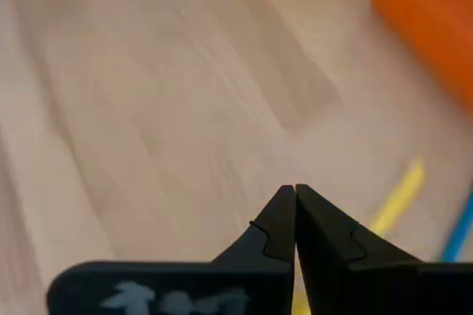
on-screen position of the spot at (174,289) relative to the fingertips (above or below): Below
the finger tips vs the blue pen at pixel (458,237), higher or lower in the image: Higher
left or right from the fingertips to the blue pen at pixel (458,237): Right
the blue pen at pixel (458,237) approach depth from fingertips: 53 millimetres
